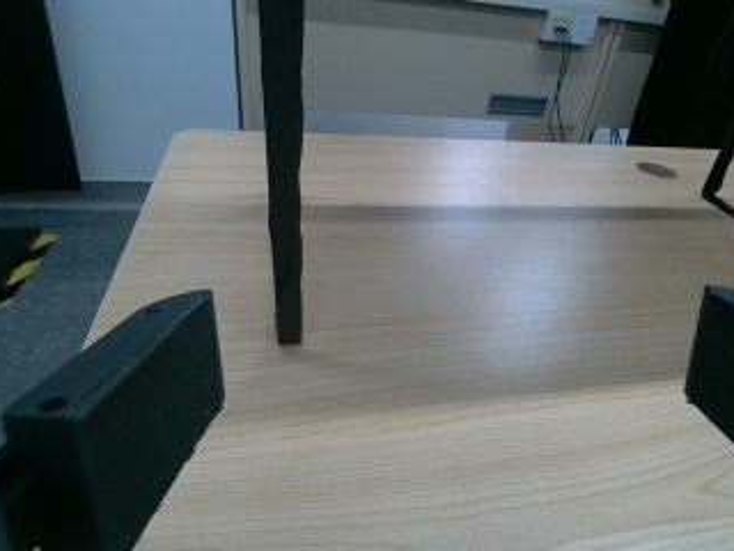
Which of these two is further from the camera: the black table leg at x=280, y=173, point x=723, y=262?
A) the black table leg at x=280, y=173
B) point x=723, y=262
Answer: B)
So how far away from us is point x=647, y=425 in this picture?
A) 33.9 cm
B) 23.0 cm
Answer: B)
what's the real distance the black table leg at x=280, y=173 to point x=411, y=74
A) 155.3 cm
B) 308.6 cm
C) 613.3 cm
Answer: A)
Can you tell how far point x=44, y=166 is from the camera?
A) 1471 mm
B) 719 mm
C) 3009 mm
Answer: A)
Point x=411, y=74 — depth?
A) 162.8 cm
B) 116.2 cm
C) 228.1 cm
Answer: A)
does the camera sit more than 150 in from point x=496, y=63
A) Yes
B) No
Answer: B)
